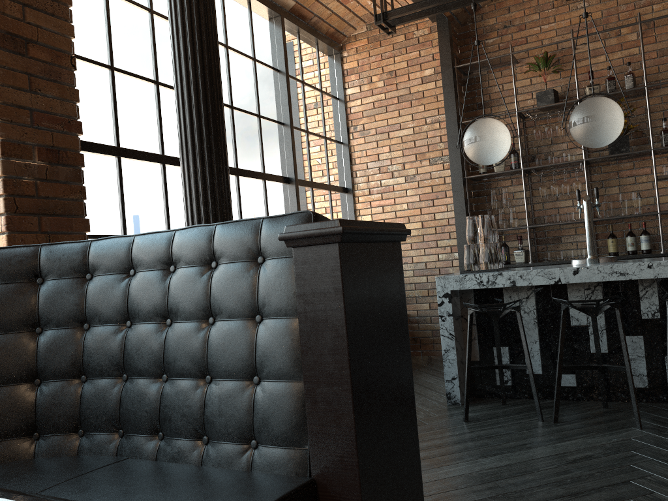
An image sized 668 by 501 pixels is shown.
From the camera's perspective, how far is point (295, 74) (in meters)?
5.75

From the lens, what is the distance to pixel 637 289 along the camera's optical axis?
144 inches

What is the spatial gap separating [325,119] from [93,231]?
3347 millimetres

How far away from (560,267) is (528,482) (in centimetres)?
171

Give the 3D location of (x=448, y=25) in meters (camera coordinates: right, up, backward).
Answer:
(1.18, 2.32, -5.97)

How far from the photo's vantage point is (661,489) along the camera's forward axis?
2.39 metres

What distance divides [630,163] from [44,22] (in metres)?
5.07

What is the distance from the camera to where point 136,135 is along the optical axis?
381 centimetres

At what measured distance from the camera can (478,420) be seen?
3.61 metres

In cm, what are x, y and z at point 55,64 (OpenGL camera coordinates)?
(-148, 99, -307)

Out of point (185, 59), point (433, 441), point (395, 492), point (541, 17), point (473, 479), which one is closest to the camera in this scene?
point (395, 492)

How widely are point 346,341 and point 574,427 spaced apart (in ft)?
7.92

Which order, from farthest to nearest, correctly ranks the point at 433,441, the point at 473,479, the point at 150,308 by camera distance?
1. the point at 433,441
2. the point at 473,479
3. the point at 150,308

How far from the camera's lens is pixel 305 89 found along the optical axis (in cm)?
589

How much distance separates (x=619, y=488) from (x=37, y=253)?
2.49 m

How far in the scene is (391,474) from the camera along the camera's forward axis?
161 cm

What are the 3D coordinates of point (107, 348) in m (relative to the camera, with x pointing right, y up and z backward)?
(-0.75, -0.32, -1.92)

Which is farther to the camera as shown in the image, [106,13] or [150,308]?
[106,13]

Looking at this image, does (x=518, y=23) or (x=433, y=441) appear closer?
(x=433, y=441)

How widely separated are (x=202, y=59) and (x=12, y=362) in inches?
53.9

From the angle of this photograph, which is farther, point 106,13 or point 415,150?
point 415,150

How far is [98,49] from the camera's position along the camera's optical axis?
3.59m

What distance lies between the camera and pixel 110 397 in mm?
1877
